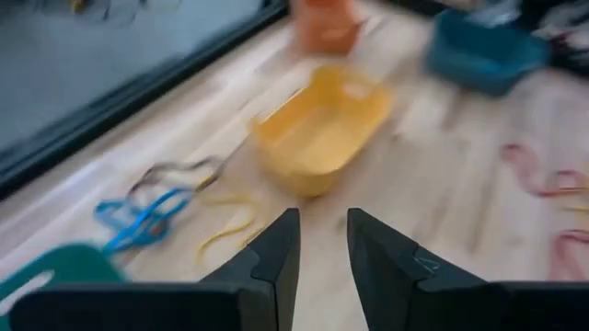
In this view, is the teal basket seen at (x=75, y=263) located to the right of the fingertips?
No

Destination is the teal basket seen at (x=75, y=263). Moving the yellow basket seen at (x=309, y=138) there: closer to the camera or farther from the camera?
Closer

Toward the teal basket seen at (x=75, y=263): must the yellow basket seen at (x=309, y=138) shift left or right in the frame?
Left

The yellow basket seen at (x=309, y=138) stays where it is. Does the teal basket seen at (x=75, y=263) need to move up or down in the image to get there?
Up

